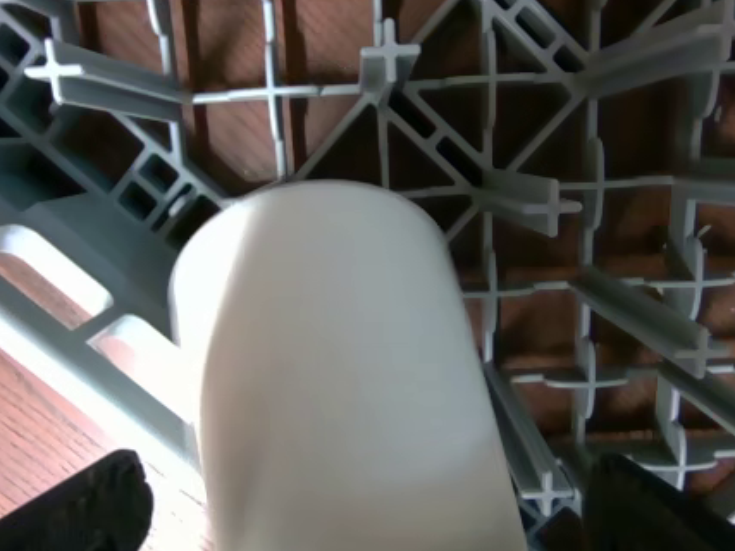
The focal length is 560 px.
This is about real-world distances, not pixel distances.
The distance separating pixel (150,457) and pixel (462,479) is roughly 81 mm.
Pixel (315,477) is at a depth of 94 mm.
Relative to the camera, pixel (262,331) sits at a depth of 111 mm.
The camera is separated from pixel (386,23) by 191 mm.
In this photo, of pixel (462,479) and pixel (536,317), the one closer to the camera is pixel (462,479).
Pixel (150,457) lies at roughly 136 mm from the camera.
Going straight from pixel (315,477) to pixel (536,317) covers 149 mm.
